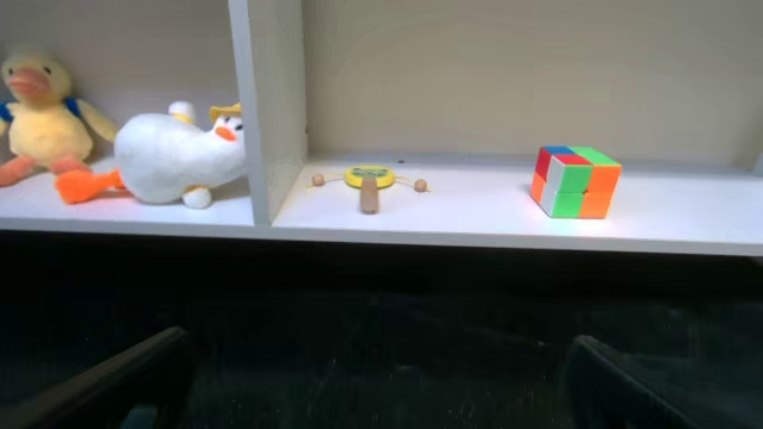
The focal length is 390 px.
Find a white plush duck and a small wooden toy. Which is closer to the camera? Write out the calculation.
White plush duck: at (179, 160), depth ≈ 31.6 cm
Small wooden toy: at (366, 178), depth ≈ 38.0 cm
Comparison: 31.6 < 38.0
Closer: white plush duck
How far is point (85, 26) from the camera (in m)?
0.395
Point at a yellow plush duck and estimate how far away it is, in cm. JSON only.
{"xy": [45, 114], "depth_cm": 38.0}
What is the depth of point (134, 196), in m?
0.350
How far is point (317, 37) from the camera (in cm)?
41.9
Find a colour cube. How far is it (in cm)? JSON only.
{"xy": [576, 178], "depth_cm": 31.9}
